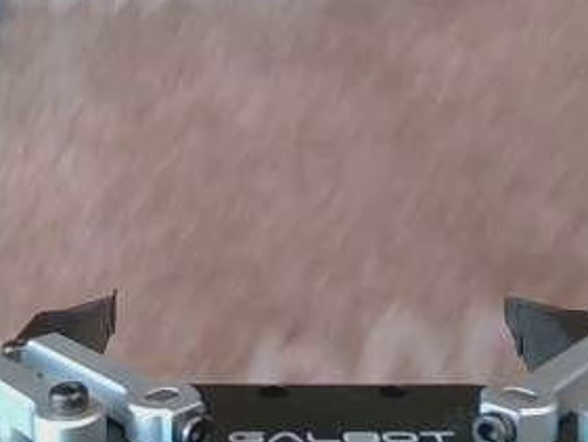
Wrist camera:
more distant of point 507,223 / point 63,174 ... point 63,174
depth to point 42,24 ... 53.3 cm
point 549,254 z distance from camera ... 34.8 cm
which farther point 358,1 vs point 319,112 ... point 358,1
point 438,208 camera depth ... 37.2 cm
